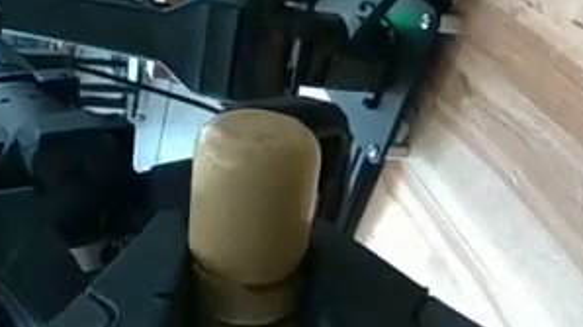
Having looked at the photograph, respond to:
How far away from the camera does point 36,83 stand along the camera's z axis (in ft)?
0.663

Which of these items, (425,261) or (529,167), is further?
(425,261)

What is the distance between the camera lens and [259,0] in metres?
0.429

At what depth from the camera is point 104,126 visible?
0.174m

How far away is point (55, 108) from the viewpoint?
0.611 ft

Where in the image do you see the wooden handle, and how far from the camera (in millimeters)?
[239, 310], 89 millimeters

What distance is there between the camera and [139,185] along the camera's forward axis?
0.572 ft

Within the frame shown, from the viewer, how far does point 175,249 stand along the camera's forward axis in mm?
86

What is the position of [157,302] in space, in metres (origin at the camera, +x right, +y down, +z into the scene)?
(-0.015, 0.016, 0.071)

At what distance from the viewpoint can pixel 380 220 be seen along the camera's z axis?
0.541 meters

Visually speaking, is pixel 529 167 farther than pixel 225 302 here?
Yes

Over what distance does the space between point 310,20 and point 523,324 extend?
0.236 meters

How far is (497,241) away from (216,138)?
35.8 cm

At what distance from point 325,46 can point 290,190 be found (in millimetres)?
387

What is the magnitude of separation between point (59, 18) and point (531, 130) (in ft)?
1.066

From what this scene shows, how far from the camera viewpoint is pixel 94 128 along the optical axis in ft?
0.561

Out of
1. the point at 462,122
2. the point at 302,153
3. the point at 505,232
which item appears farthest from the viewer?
the point at 462,122

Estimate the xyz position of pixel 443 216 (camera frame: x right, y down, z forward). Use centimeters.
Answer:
(10.3, 3.6, 46.5)
